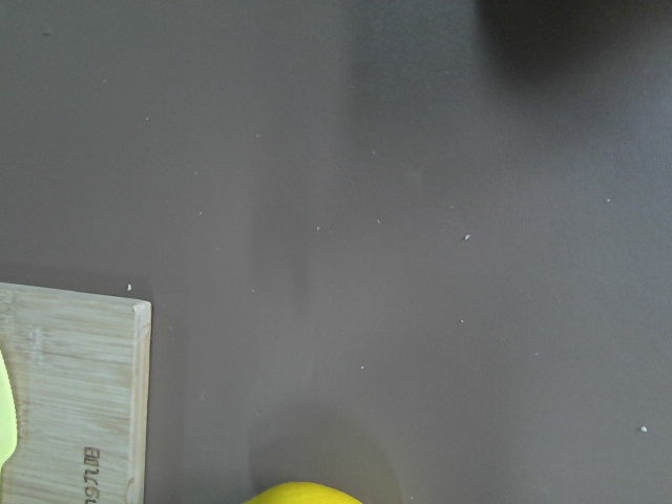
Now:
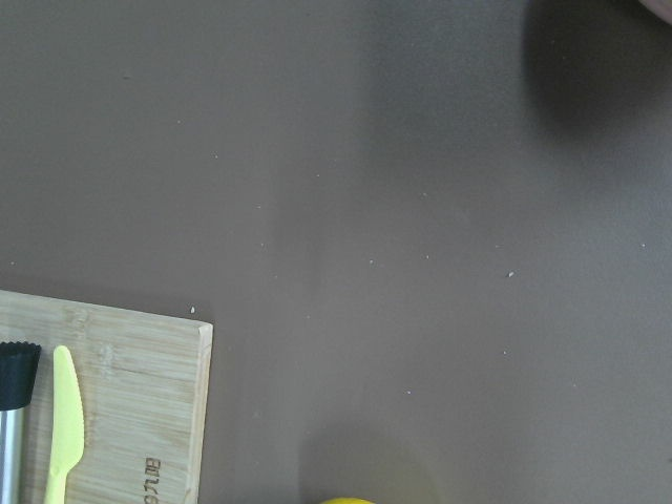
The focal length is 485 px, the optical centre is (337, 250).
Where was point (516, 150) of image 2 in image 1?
[470, 100]
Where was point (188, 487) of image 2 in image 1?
[130, 477]
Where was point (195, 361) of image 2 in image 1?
[131, 342]
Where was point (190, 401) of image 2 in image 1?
[128, 385]
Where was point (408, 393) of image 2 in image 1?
[362, 368]
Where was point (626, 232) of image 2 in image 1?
[589, 186]
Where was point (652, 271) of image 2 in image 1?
[618, 228]
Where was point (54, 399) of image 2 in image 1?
out of view
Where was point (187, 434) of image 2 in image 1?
[126, 420]
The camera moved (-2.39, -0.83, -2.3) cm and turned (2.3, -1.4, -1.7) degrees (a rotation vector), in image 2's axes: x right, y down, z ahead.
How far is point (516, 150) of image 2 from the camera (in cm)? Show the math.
Match in image 1: (470, 100)
Lens distortion: small
With the camera's turn undone = (470, 100) rotated by (-2.3, 1.4, 1.7) degrees = (485, 124)
Parallax in x = 485 − 516 = -31 px
Pixels from centre = 485 − 337 = 148 px
Depth = (focal length × move right − pixels from centre × move ahead) / parallax = (485 × (-2.39) − 148 × (-2.3)) / (-31) = (-1159.15 − (-340.4)) / (-31) = -818.75 / (-31) = 26.4 cm
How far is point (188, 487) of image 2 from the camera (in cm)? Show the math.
Match in image 1: (130, 477)
Lens distortion: small
With the camera's turn undone = (130, 477) rotated by (-2.3, 1.4, 1.7) degrees = (133, 493)
Parallax in x = 133 − 188 = -55 px
Pixels from centre = 133 − 337 = -204 px
Depth = (focal length × move right − pixels from centre × move ahead) / parallax = (485 × (-2.39) − (-204) × (-2.3)) / (-55) = (-1159.15 − 469.2) / (-55) = -1628.35 / (-55) = 29.6 cm
